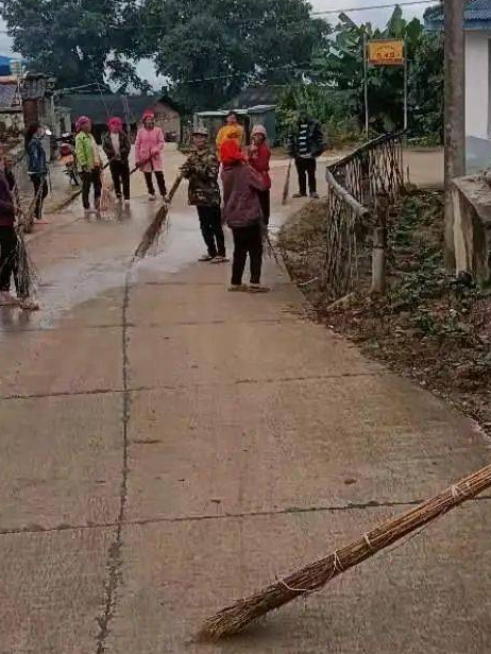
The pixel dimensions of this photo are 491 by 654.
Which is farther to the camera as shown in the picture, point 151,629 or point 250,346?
point 250,346

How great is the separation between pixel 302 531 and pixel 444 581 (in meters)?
0.72

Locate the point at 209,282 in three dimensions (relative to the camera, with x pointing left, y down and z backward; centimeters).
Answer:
(34, -42, -1107)

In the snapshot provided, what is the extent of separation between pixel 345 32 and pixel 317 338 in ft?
73.0

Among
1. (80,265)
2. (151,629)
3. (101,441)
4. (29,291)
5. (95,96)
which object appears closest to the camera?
(151,629)

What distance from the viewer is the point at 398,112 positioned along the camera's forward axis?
2676cm

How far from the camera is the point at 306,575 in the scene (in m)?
3.76

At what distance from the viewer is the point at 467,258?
31.8ft

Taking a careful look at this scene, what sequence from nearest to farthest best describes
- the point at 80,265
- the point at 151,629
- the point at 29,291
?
1. the point at 151,629
2. the point at 29,291
3. the point at 80,265

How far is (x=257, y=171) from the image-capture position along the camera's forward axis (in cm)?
1139

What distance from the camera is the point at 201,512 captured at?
499cm

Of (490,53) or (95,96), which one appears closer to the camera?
(490,53)

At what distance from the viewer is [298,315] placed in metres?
9.38

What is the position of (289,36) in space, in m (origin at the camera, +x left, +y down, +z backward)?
(-2.12, -14.02, -56.10)

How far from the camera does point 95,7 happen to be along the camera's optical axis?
63009 millimetres

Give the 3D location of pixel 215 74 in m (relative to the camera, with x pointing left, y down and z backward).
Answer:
(1.45, -12.06, -55.52)

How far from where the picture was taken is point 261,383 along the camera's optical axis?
7.12m

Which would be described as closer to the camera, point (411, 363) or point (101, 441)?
point (101, 441)

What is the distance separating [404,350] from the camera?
7.79 metres

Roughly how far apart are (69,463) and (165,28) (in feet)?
184

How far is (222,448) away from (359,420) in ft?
2.62

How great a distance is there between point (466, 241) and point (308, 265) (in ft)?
8.72

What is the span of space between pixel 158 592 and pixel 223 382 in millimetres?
3033
